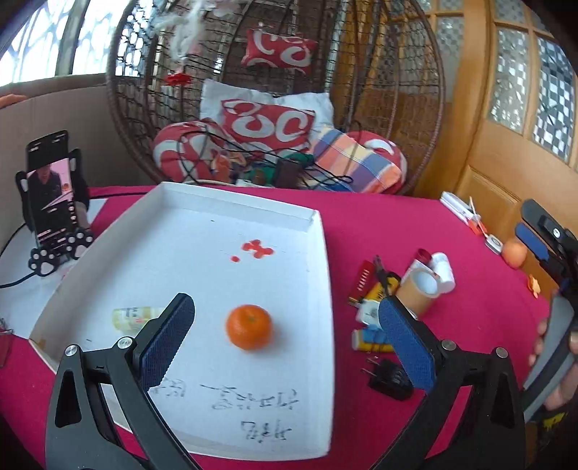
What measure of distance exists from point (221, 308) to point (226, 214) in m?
0.166

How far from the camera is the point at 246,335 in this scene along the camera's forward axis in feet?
0.534

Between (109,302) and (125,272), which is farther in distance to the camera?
(125,272)

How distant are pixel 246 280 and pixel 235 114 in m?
0.686

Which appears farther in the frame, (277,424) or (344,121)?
(344,121)

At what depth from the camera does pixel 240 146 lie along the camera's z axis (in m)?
0.716

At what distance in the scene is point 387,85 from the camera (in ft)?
2.247

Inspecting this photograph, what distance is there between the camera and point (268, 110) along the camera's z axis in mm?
761

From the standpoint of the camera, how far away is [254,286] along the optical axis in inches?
9.38

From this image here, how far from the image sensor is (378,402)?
0.148 meters

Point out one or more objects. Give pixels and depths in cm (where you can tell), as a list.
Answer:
- orange mandarin (249, 327): 16.6 cm
- white tray (318, 281): 23.4 cm
- small yellow dropper bottle (132, 316): 15.1 cm
- paw-shaped stand (44, 261)

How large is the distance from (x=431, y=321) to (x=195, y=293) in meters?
0.290

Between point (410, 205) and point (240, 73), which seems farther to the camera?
point (240, 73)

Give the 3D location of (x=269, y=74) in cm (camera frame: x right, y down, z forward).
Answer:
(-7.8, -75.1, 83.2)

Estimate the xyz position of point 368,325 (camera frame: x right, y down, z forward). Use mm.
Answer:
(77, 82, 186)

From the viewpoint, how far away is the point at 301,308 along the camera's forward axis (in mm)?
226

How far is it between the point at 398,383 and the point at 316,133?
84.7cm

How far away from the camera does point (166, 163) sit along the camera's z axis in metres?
0.388
